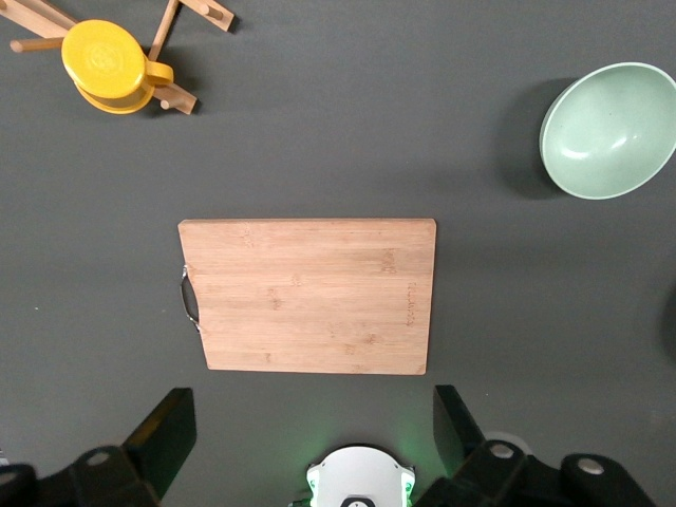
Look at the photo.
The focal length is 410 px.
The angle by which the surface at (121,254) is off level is 0°.
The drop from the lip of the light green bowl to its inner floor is 3.8 cm.
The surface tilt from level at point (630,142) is 36°.
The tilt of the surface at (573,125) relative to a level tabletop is 4°.
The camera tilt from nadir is 24°.
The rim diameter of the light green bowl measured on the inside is 12.8 cm.
